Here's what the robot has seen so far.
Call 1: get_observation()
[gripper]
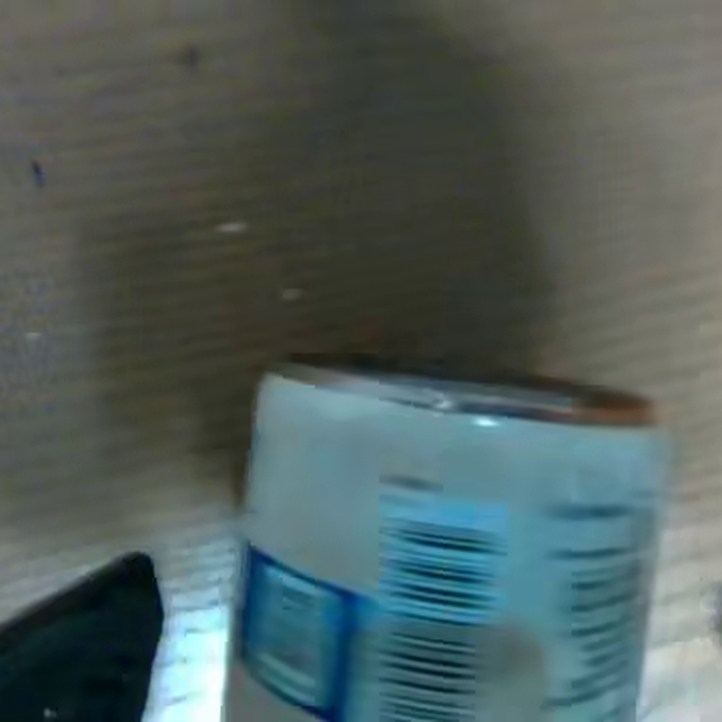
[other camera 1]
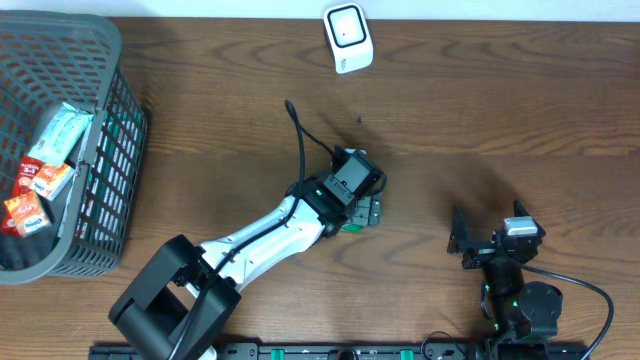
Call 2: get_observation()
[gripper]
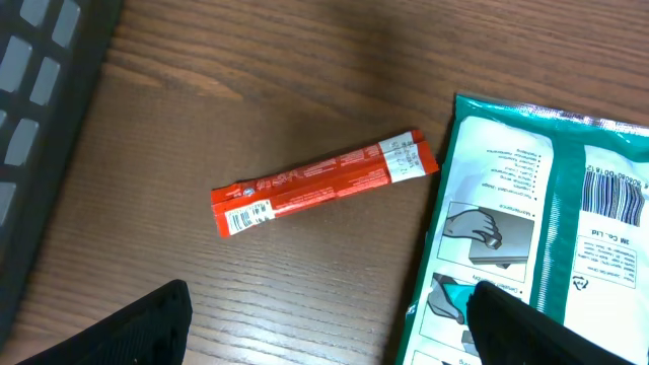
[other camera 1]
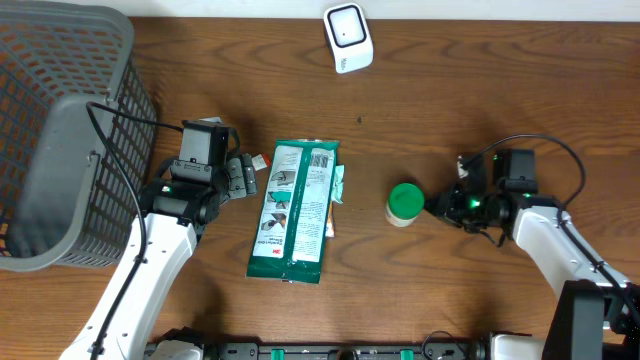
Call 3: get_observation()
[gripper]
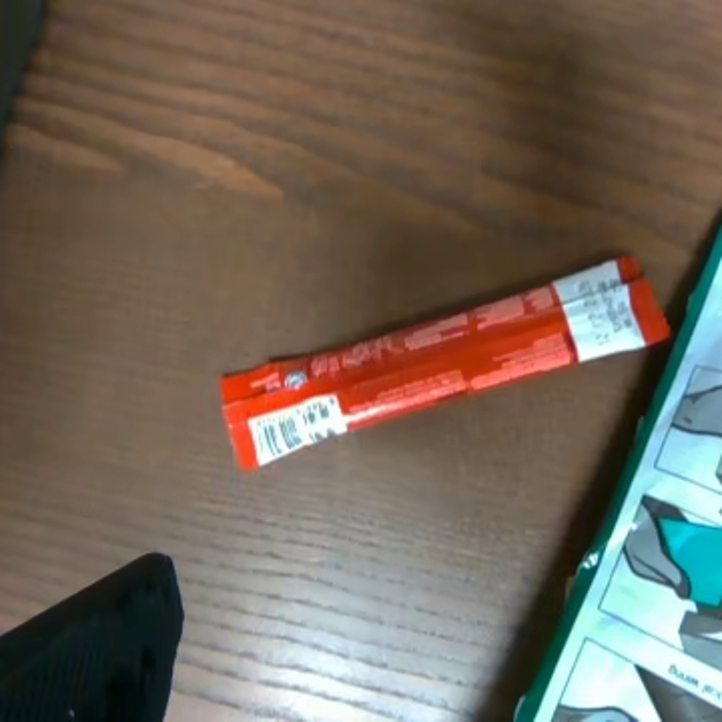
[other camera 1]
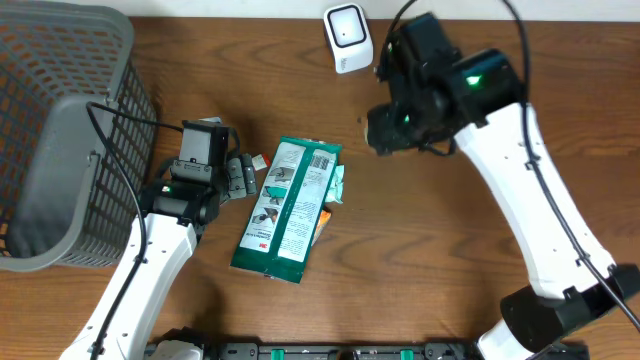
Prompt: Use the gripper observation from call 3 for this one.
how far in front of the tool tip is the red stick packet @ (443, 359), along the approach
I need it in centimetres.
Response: ~13.2 cm

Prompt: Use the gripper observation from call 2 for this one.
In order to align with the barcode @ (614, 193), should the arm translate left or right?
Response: Right

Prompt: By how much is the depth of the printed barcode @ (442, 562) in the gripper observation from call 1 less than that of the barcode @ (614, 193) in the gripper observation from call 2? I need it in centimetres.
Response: 12.7 cm

